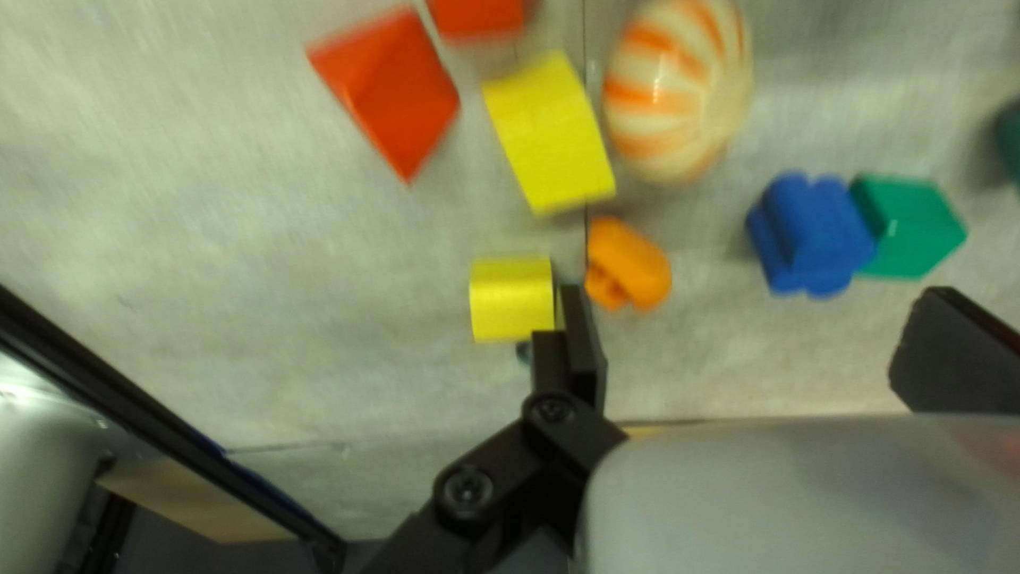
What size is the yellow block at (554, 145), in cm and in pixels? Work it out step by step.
Physical span ≈ 5.2 cm
Edge pixels: (523, 70), (580, 205)
Span in pixels = √((580 - 523)² + (205 - 70)²) = 147 px
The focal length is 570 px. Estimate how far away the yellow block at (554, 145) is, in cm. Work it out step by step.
Depth = focal length × physical span / span in pixels = 570 × 5.2 / 147 = 20.2 cm
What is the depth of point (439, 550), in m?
0.089
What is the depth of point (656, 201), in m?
0.265
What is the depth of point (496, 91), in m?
0.201
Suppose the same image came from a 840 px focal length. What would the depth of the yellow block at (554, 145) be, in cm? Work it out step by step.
Depth = focal length × physical span / span in pixels = 840 × 5.2 / 147 = 29.7 cm
